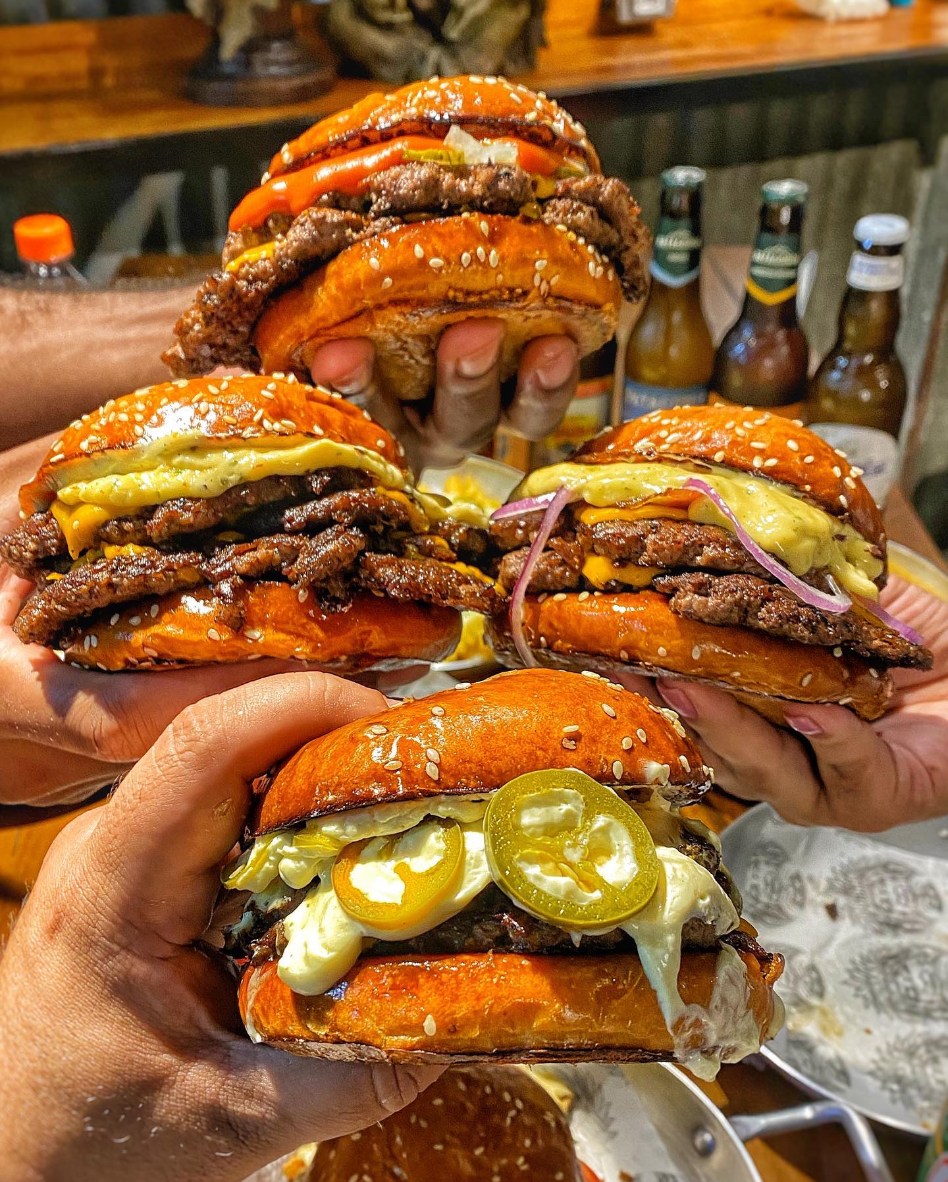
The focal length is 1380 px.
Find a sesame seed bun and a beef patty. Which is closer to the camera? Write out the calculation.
Sesame seed bun: pixel (499, 1006), depth ~ 29.8 cm
Beef patty: pixel (381, 214), depth ~ 40.7 cm
Comparison: 29.8 < 40.7
Closer: sesame seed bun
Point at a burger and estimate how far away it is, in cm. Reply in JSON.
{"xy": [497, 887], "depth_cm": 31.8}
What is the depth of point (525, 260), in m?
0.41
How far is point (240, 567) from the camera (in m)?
0.38
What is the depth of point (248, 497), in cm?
38.6
